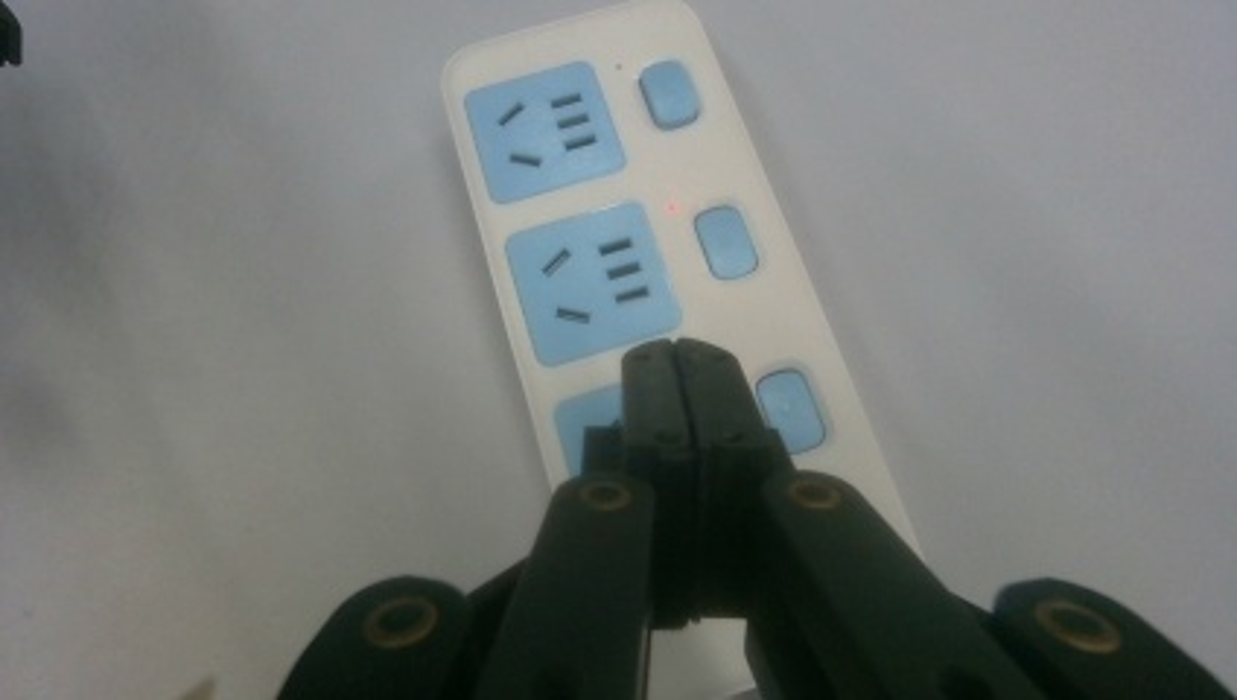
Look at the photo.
How broad is the blue switch button located at column 666, row 86?
=> 0.5 inches.
